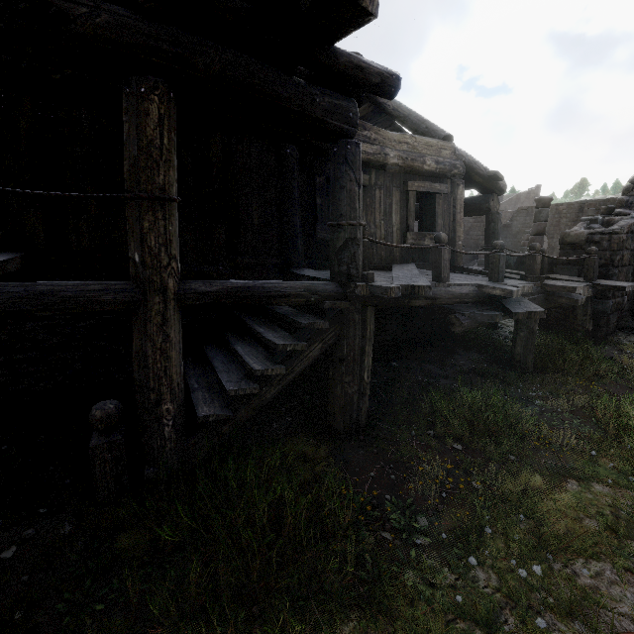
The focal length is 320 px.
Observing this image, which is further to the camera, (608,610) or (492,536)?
(492,536)

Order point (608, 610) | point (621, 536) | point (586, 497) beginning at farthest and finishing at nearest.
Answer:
1. point (586, 497)
2. point (621, 536)
3. point (608, 610)

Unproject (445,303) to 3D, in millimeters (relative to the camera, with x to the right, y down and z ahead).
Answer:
(2055, -214, 5078)

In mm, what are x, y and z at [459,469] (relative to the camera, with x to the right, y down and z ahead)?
(1687, 1804, 3762)

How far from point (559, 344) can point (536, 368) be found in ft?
2.81

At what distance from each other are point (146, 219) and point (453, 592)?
4.00 metres

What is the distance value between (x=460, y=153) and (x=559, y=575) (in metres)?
8.39

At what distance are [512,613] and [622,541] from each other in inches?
55.1

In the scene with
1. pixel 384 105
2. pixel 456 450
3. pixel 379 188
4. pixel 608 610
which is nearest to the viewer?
pixel 608 610

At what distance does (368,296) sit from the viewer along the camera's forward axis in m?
4.23

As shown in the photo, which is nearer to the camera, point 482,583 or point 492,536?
point 482,583

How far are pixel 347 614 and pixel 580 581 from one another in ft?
5.97

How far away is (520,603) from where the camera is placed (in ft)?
7.50

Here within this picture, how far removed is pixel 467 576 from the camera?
2.52m

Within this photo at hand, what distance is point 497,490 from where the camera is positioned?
11.0ft

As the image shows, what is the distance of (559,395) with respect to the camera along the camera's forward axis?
5754mm

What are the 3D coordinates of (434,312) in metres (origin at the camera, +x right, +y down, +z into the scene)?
(2.34, -0.09, 6.32)

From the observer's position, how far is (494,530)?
291 cm

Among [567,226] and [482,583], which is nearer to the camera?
[482,583]

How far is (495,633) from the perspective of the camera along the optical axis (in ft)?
6.95

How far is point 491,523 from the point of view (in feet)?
9.95

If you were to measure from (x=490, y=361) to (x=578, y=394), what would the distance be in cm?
203

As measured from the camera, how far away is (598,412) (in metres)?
4.98
